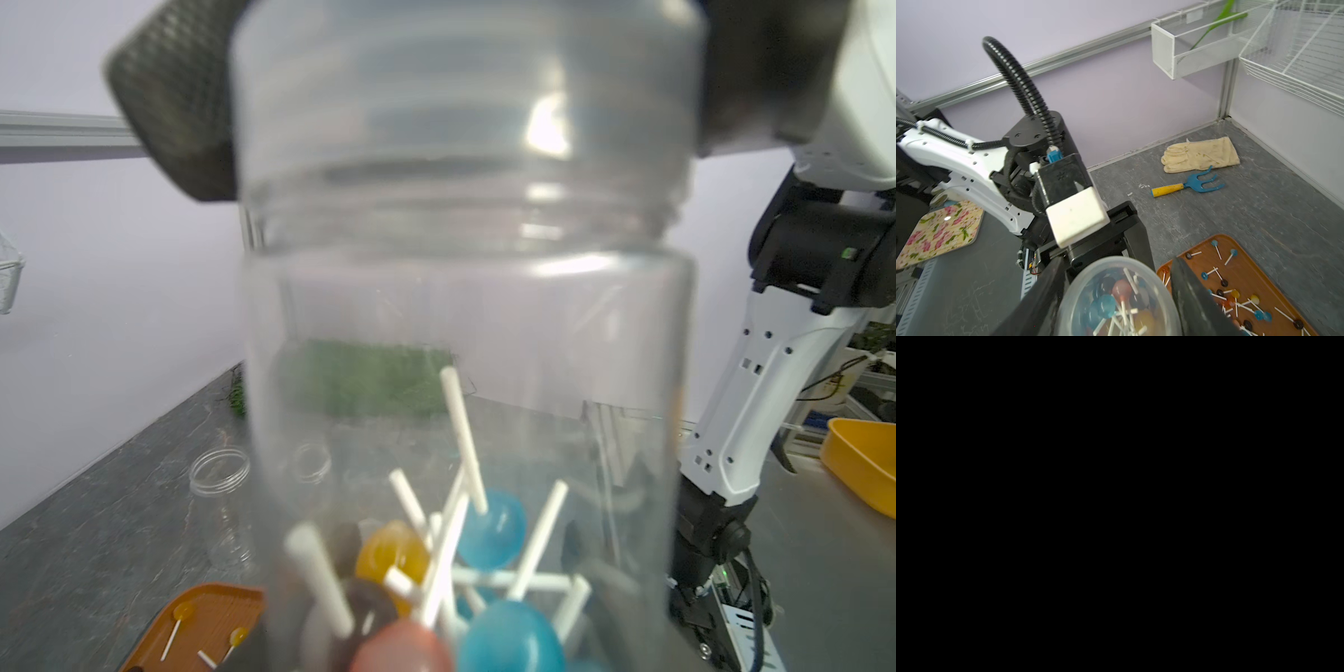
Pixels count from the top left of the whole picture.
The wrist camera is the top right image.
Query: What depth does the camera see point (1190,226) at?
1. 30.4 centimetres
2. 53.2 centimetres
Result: 2
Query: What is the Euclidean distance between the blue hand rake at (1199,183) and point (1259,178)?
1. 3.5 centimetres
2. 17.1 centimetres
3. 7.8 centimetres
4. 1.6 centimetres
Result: 2
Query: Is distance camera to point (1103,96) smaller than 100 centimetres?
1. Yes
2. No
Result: 1
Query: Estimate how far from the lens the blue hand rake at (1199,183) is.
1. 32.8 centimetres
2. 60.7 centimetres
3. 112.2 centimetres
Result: 2
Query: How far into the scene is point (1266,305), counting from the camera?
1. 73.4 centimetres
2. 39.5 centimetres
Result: 2
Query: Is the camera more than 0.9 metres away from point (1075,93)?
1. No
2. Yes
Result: 1
